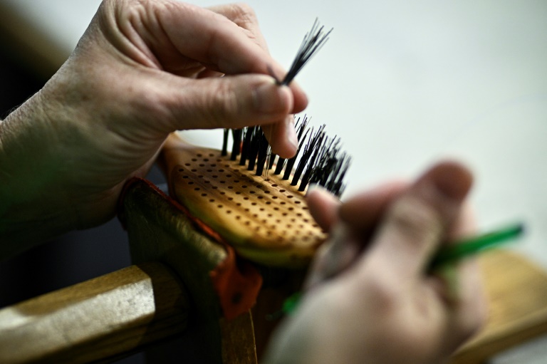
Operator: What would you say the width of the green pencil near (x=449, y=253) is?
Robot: 0.7 cm, roughly.
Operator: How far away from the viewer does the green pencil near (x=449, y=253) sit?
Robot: 36.2 cm or so.
